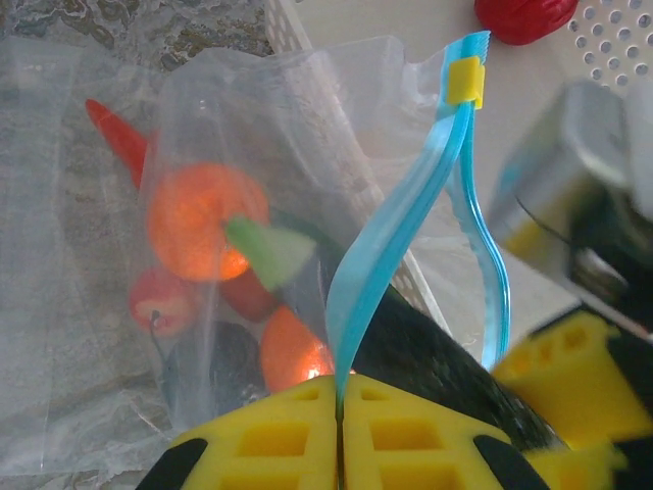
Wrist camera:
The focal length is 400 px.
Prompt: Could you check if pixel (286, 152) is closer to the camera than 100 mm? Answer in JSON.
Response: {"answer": false}

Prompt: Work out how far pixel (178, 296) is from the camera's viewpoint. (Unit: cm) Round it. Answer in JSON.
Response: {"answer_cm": 25}

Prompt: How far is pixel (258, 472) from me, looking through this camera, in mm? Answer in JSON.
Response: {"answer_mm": 58}

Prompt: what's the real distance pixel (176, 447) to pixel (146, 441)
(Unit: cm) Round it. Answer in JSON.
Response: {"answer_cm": 23}

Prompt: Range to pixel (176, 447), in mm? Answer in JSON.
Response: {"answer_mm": 62}

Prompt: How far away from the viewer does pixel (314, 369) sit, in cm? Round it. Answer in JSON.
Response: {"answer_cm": 21}

